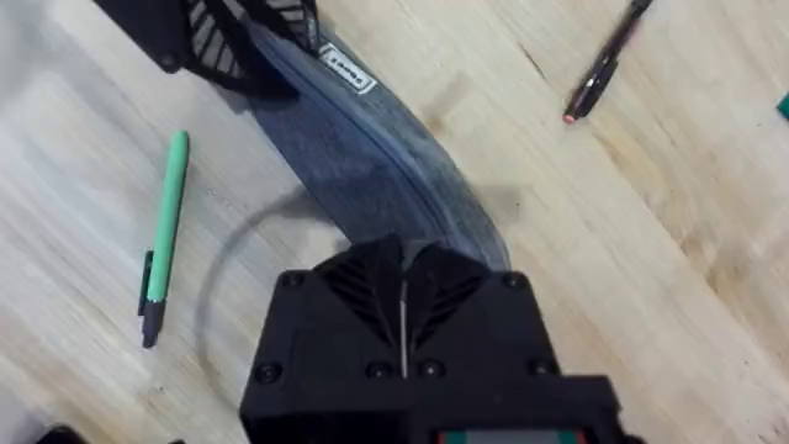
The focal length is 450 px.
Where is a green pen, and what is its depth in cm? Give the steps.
Location: (165, 234)
Edges: (145, 347), (179, 131)
Apparent size = sqrt((179 - 145)^2 + (347 - 131)^2) = 219 px
Physical size ≈ 14.4 cm
Distance from the camera = focal length * physical size / apparent size = 450 * 14.4 / 219 = 29.6 cm
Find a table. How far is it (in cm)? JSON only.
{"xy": [641, 247], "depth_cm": 34.5}
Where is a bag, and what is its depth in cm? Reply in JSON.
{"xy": [369, 173], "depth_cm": 23.9}
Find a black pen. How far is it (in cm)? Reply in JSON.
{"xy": [607, 61], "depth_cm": 32.4}
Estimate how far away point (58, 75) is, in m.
0.288
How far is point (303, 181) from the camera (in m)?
0.284
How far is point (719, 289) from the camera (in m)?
0.355
